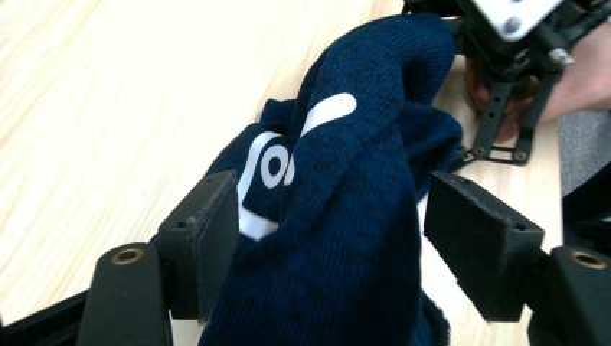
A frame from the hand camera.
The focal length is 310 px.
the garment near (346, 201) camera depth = 0.135 m.
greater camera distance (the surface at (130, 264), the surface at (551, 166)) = The surface at (551, 166).
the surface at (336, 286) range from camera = 0.123 m.
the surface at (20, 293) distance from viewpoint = 0.182 m.
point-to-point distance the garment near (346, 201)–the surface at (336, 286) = 0.035 m.
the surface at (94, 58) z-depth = 0.248 m.
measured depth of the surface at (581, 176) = 1.073 m.
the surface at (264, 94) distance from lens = 0.254 m.
